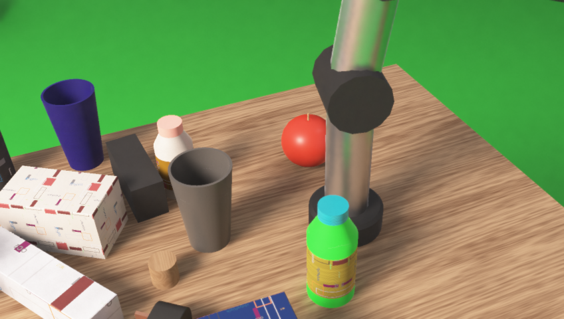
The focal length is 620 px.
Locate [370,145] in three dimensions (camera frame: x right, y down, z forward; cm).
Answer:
(9.5, -1.5, 66.0)

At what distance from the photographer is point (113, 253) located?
0.72m

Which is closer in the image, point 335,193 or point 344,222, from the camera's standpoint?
point 344,222

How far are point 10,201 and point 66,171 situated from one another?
7.0cm

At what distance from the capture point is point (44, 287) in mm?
629

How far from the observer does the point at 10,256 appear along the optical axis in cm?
66.5

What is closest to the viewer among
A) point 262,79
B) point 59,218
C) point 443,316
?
point 443,316

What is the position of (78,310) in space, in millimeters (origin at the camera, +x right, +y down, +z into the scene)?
(-199, 148, 604)

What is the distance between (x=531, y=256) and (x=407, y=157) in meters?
0.22

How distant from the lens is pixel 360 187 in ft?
2.24

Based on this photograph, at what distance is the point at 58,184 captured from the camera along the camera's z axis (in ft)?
2.34

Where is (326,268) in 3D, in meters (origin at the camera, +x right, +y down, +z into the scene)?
(0.044, 0.108, 0.613)

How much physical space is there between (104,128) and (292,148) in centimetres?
180.6

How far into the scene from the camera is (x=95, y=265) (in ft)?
2.32

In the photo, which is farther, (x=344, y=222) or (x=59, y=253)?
(x=59, y=253)

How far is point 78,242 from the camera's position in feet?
2.31

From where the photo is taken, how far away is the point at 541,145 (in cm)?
228.9

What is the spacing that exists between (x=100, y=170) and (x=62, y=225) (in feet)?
0.54

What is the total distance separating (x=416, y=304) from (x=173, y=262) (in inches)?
10.32

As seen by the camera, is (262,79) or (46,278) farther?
(262,79)

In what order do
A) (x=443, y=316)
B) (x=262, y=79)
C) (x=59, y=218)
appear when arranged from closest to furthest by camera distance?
(x=443, y=316), (x=59, y=218), (x=262, y=79)

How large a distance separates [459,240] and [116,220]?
0.40 metres

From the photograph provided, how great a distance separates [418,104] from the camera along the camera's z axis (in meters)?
0.95
